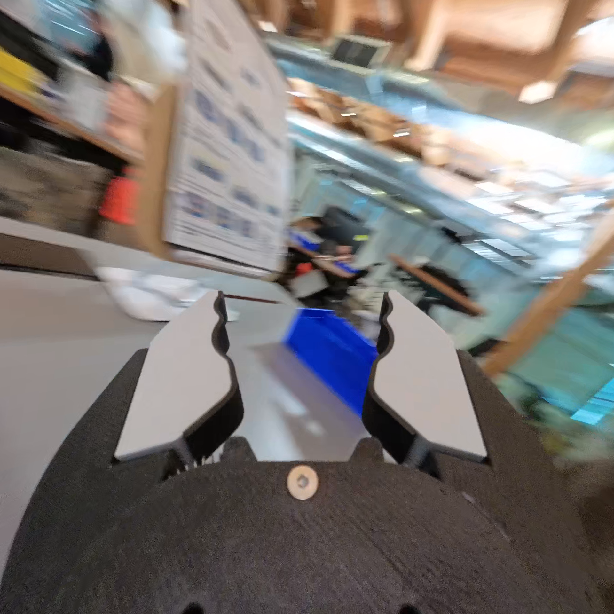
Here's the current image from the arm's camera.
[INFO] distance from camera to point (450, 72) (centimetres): 295
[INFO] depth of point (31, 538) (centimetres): 5
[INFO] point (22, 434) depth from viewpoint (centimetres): 22
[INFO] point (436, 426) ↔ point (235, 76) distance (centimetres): 58
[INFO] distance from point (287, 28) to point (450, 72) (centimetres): 270
